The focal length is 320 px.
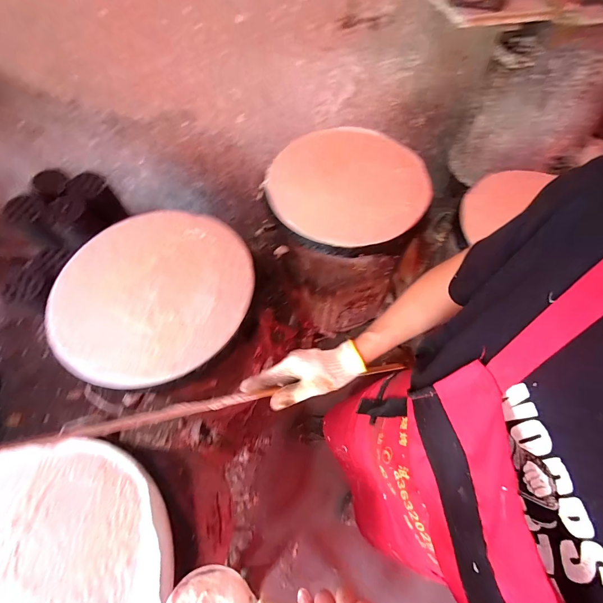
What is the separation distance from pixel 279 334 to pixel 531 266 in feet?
3.010

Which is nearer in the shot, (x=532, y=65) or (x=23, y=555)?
(x=23, y=555)

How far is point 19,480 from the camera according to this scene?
1.563 ft

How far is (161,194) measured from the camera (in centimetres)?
142.3

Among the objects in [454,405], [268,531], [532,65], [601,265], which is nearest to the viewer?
[601,265]

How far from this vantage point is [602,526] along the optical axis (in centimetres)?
18.0

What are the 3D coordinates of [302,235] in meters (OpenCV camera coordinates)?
(0.003, -0.144, 0.700)

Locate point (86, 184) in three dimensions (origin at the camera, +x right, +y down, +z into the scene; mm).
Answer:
(-601, -327, 893)

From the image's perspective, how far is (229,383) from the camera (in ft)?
2.515

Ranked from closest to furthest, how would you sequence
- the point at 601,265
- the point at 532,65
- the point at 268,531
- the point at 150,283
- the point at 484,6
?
the point at 601,265
the point at 150,283
the point at 484,6
the point at 532,65
the point at 268,531

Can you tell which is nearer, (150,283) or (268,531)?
(150,283)

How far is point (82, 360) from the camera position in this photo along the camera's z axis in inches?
21.43

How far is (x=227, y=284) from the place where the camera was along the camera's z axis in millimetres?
629

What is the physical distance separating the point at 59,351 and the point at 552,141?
4.663ft

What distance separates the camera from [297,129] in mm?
1286

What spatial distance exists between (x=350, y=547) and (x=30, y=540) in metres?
0.991

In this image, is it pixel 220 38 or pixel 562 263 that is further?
pixel 220 38

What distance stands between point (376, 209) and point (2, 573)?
0.866 meters

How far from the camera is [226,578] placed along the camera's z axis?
1.159ft

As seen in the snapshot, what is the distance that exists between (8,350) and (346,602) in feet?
5.779

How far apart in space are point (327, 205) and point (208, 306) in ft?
1.174

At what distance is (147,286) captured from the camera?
605 mm

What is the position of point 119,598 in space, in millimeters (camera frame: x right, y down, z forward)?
(-237, 387, 417)
